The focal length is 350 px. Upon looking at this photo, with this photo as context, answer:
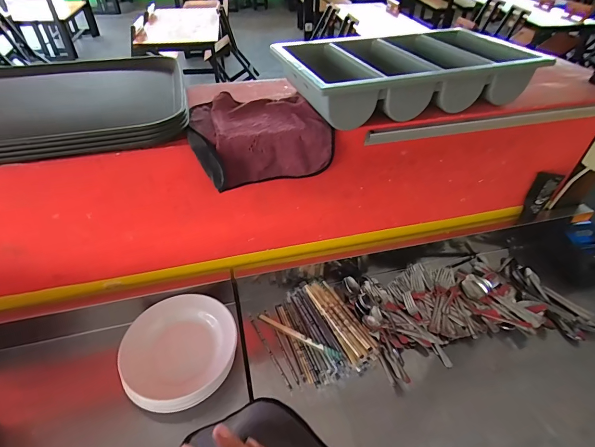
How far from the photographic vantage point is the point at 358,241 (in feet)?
2.874

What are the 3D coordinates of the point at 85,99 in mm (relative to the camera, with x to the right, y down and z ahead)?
(-507, -294, 833)

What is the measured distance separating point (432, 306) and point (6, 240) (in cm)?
90.7

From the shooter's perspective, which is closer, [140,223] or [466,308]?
[140,223]

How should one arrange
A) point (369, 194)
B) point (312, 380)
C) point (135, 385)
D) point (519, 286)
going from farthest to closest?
point (519, 286) → point (369, 194) → point (312, 380) → point (135, 385)

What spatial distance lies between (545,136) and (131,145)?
2.927 feet

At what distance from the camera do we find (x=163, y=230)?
71.9 centimetres

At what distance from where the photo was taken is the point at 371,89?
1.968ft

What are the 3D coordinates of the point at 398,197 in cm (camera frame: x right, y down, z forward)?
(23.7, -6.2, 82.4)

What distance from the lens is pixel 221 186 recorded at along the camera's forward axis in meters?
0.655

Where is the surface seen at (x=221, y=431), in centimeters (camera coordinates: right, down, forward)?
(-6.5, 18.0, 30.2)

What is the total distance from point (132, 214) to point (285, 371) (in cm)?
44.2

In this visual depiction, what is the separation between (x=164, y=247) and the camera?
2.469 feet

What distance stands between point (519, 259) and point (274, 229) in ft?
2.385

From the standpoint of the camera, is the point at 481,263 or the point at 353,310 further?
the point at 481,263

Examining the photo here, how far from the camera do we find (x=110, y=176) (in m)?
0.617

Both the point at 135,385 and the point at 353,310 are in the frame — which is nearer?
the point at 135,385

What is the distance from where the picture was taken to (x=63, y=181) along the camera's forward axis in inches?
23.77

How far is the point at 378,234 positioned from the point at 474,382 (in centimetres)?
38.5

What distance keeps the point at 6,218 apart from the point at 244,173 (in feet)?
1.429

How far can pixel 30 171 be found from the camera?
1.898 ft

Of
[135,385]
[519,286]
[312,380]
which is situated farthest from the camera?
[519,286]

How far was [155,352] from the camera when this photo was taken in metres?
0.687
